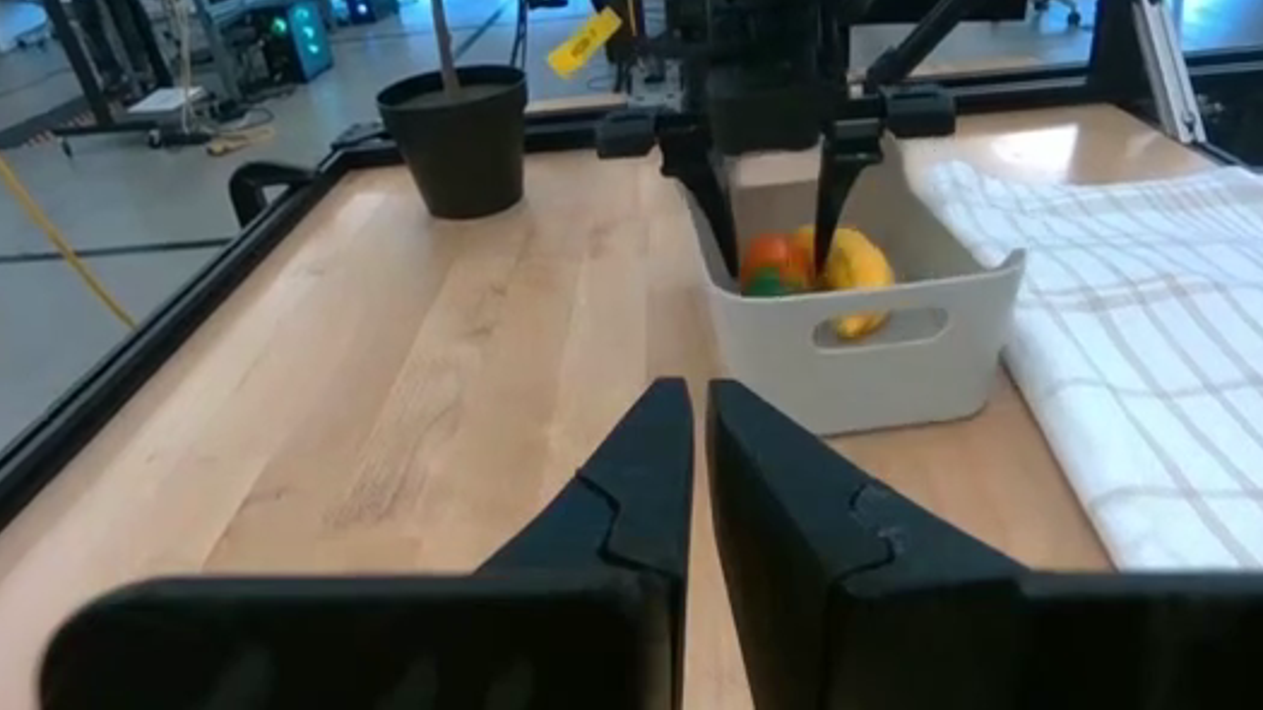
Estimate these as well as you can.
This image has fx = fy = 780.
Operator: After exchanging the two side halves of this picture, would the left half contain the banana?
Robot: Yes.
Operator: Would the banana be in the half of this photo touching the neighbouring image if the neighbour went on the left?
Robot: No.
